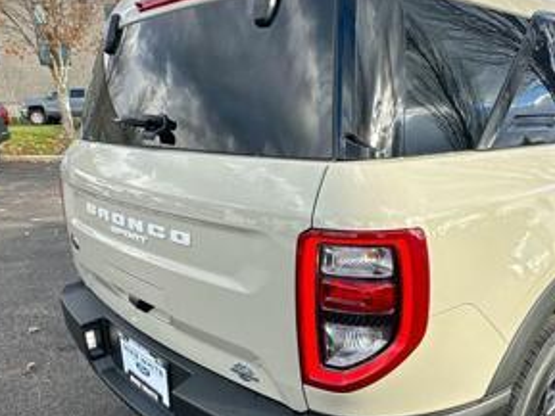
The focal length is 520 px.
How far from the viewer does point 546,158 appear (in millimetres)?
1781

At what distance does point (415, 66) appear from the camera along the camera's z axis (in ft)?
4.86

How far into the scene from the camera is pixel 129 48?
7.57 feet

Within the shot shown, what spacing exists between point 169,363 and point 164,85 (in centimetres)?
100

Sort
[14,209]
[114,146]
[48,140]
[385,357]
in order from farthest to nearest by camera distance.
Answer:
[48,140] → [14,209] → [114,146] → [385,357]

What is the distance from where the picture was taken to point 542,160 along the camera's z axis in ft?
5.77

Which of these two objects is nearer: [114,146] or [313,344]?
[313,344]

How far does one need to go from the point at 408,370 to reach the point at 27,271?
4743 millimetres

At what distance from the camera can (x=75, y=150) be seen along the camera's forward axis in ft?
8.54

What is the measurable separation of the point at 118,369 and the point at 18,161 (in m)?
12.0

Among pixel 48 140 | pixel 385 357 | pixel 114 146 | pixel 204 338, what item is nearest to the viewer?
pixel 385 357

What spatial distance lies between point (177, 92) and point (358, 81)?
768 millimetres

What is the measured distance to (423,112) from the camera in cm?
148

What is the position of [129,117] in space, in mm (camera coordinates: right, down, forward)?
(-557, -344, 2143)

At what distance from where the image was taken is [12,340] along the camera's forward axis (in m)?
3.83

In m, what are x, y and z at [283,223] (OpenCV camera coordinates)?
(0.02, 0.04, 1.34)

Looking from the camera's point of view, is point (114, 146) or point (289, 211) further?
point (114, 146)

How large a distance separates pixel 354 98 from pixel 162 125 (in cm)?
80

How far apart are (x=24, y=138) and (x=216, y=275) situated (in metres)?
15.7

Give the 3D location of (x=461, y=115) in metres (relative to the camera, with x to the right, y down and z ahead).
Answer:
(0.58, -0.29, 1.58)

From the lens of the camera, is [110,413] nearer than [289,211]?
No

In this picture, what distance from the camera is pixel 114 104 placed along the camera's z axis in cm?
235

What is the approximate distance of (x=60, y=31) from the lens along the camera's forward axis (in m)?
13.7
